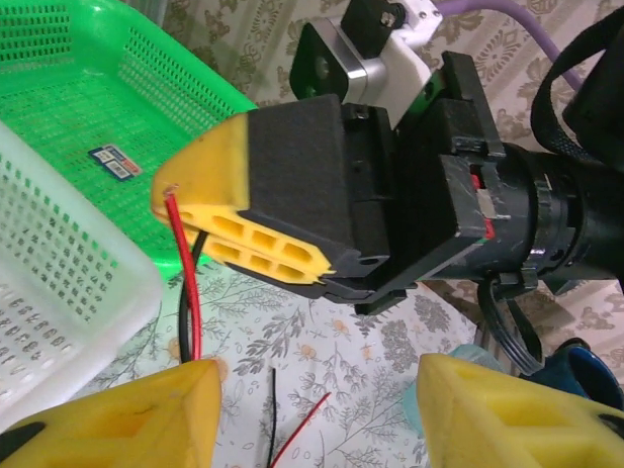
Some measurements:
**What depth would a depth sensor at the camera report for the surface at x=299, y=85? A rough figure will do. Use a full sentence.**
The camera sees the surface at x=299, y=85 at a depth of 198 mm.

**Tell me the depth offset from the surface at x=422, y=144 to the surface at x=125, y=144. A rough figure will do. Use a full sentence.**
Compared with the surface at x=422, y=144, the surface at x=125, y=144 is farther from the lens by 361 mm.

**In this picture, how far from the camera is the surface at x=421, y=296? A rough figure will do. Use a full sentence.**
Relative to the camera, the surface at x=421, y=296 sits at a depth of 567 mm.

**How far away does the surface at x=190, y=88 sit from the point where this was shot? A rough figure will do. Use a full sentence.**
Along the camera's viewing axis, the surface at x=190, y=88 is 502 mm out.

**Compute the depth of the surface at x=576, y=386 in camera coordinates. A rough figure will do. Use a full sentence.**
Looking through the camera, the surface at x=576, y=386 is about 458 mm away.

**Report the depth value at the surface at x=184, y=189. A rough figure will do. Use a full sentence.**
The photo places the surface at x=184, y=189 at a depth of 119 mm.

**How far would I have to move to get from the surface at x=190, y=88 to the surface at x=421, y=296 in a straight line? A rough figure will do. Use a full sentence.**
Measured point to point, the surface at x=190, y=88 and the surface at x=421, y=296 are 423 mm apart.

